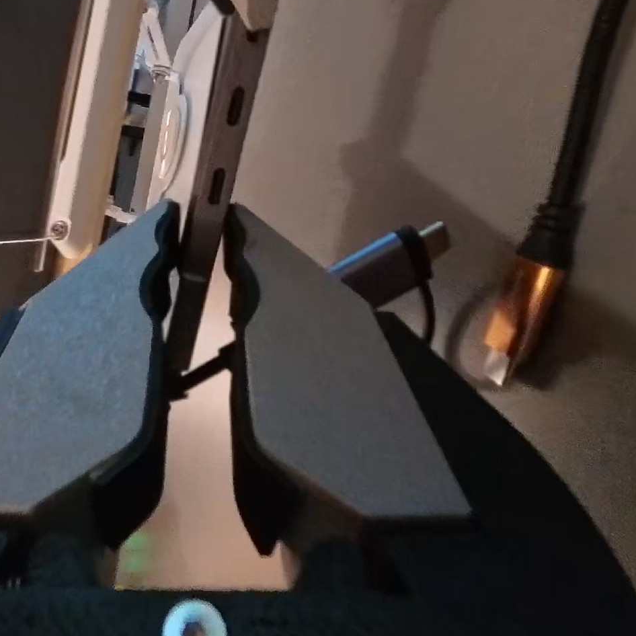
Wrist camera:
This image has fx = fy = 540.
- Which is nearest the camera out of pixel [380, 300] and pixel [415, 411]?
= pixel [415, 411]
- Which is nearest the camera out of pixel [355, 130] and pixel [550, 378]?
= pixel [550, 378]
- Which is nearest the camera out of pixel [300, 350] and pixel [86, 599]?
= pixel [86, 599]
